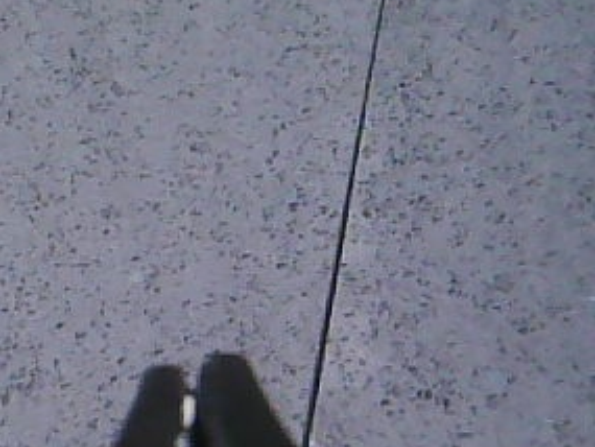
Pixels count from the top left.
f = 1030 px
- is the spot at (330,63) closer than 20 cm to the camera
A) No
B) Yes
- A
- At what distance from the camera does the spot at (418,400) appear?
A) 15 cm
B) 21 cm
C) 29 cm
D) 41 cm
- C
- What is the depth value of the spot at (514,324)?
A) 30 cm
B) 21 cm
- A
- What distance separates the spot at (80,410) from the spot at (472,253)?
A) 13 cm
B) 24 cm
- A
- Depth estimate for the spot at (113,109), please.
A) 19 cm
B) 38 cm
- B
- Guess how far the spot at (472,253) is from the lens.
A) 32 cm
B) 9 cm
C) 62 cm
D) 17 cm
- A
